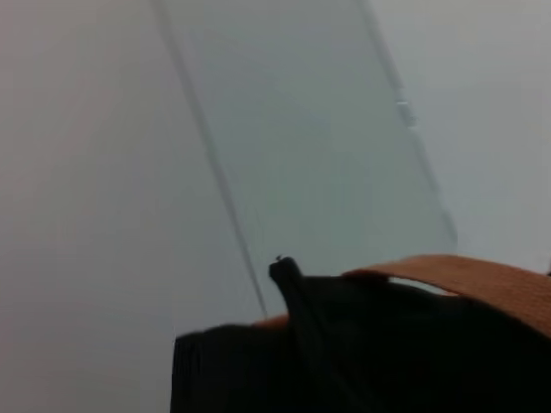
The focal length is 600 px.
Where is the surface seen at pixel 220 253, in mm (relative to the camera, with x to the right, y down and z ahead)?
(-54, 46, 592)

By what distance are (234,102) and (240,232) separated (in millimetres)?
146

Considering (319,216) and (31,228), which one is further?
(319,216)

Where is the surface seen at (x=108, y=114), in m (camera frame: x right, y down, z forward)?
(-0.146, -0.081, 0.529)

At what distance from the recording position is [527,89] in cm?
82.4

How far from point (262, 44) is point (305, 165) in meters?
0.152

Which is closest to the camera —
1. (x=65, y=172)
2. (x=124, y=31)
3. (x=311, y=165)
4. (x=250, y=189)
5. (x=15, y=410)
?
(x=15, y=410)

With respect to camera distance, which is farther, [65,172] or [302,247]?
[302,247]

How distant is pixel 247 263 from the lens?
61.6 cm

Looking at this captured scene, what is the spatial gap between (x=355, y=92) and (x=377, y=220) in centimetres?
18.4

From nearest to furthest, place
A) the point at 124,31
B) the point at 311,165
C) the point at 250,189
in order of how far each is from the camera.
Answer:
1. the point at 124,31
2. the point at 250,189
3. the point at 311,165

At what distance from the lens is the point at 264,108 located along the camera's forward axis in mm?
692

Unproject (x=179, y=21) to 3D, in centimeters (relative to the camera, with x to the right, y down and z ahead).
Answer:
(-9.9, -19.0, 61.8)

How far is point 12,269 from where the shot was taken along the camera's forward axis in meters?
0.441

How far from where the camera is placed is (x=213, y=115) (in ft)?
2.064

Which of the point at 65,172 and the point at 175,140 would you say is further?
the point at 175,140

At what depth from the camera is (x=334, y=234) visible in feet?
2.419

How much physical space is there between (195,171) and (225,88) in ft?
0.373

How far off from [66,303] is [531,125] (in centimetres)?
64.7

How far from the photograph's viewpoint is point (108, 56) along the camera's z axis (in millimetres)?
542

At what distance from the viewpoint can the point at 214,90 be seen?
63.9 centimetres

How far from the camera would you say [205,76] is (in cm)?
63.3

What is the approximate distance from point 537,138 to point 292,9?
369 millimetres
